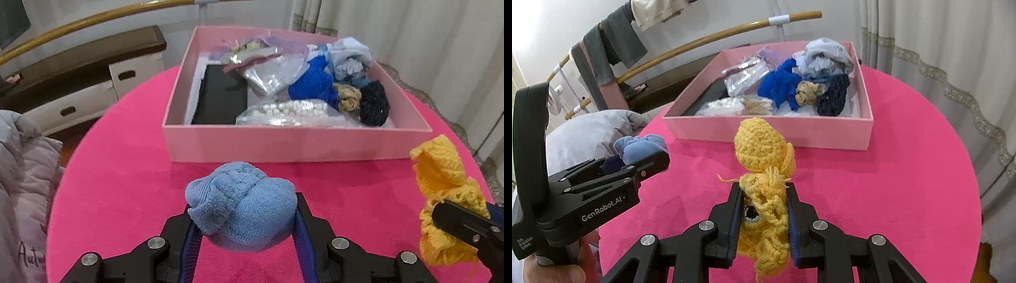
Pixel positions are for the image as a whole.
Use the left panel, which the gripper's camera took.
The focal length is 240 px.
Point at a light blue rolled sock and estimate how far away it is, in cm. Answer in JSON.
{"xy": [242, 211], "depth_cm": 9.3}
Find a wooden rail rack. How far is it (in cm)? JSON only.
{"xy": [169, 2], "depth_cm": 95.9}
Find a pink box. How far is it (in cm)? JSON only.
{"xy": [294, 145], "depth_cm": 21.6}
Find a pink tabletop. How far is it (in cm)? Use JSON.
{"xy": [124, 177], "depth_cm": 21.9}
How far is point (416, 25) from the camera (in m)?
0.826
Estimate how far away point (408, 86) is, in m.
0.951
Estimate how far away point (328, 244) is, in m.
0.077
